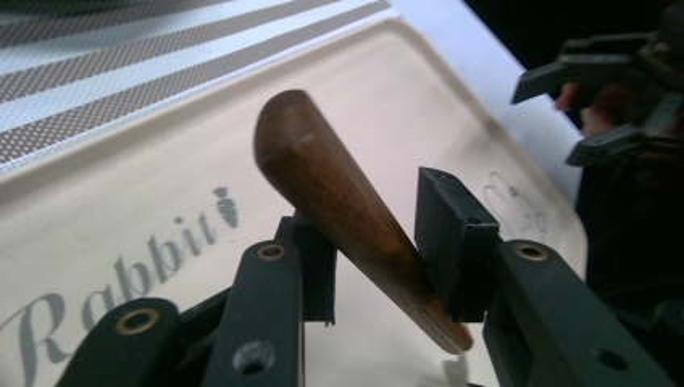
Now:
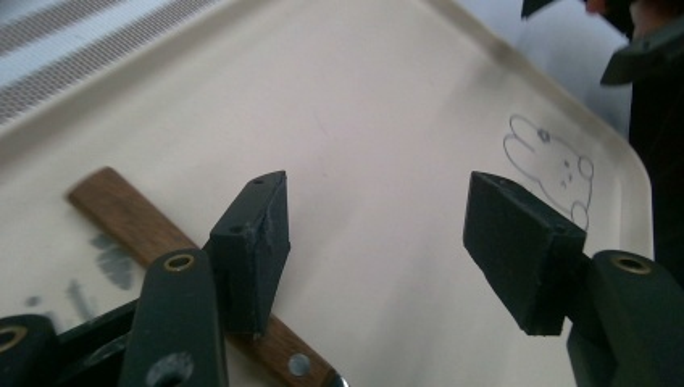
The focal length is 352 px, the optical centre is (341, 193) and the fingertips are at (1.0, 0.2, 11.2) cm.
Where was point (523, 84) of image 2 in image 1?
[503, 152]
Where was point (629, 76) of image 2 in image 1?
[583, 161]
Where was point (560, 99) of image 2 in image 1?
[529, 168]
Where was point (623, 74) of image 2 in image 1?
[580, 159]
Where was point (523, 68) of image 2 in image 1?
[505, 140]
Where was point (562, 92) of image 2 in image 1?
[531, 163]
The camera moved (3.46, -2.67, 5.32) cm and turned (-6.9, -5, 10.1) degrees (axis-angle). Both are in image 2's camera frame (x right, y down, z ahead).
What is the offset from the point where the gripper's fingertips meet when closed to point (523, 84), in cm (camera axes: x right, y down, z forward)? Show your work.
Match in image 1: (503, 152)
Lens distortion: small
With the camera's turn undone = (503, 152) rotated by (6.9, 5, -10.1) degrees = (532, 72)
Parallax in y = 72 - 84 = -12 px
Pixels from centre = 72 - 193 = -121 px
Depth = (focal length · move down - pixels from centre · move ahead) / parallax = (352 · (-2.67) - (-121) · 5.32) / (-12) = (-939.84 - (-643.72)) / (-12) = -296.12 / (-12) = 24.7 cm
Right of the camera = (x - centre x) · depth / focal length = (523 - 341) · 24.7 / 352 = 12.8 cm
Down from the camera = (y - centre y) · depth / focal length = (84 - 193) · 24.7 / 352 = -7.6 cm
From the fingertips = (right, down, depth) - fingertips = (12.8, -7.6, 24.7) - (1.0, 0.2, 11.2) = (11.8, -7.8, 13.5) cm
Would the fingertips close on that exact spot? no
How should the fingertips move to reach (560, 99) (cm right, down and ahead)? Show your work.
Match in image 1: (529, 168)
Lens distortion: small, but the shift is too small to rely on once the turn is undone
Estimated depth ≈ 25.1 cm
Right of the camera ≈ 15.8 cm
Down from the camera ≈ -6.8 cm
From the fingertips = (right, down, depth) - fingertips = (15.8, -6.8, 25.1) - (1.0, 0.2, 11.2) = (14.8, -7.0, 13.9) cm
Would the fingertips close on that exact spot? no
